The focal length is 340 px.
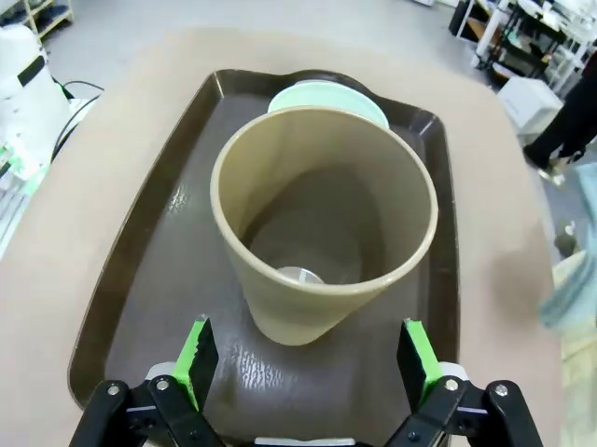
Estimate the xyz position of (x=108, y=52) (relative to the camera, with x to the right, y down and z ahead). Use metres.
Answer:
(-1.327, -1.222, 1.824)

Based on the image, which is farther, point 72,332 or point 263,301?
point 72,332

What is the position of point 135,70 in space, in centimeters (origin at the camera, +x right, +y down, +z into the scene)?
(-23.7, -22.8, 40.3)

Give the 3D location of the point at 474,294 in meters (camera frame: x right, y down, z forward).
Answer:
(0.158, 0.059, 0.281)

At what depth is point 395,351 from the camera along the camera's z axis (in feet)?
0.819

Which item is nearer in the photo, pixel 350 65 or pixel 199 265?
pixel 199 265

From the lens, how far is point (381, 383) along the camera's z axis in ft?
0.775

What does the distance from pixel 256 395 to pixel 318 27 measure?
2.520 m

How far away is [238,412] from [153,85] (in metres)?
0.393

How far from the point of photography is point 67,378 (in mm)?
190

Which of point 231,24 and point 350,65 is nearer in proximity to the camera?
point 350,65

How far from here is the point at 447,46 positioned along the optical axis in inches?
91.66

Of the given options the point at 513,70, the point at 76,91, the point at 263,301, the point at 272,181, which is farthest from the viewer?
the point at 513,70

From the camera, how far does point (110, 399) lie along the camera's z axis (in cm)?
9.0

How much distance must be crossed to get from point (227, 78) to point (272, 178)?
0.271 metres

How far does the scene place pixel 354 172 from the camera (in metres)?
0.156

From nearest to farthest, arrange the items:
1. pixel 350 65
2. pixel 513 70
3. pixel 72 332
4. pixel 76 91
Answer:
1. pixel 72 332
2. pixel 350 65
3. pixel 76 91
4. pixel 513 70

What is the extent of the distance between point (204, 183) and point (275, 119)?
0.194 m

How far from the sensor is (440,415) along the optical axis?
0.262ft

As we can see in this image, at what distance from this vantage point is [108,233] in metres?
0.279

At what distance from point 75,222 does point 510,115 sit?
226.2 centimetres

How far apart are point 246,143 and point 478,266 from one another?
0.263 meters

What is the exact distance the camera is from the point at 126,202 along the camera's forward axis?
29.6cm
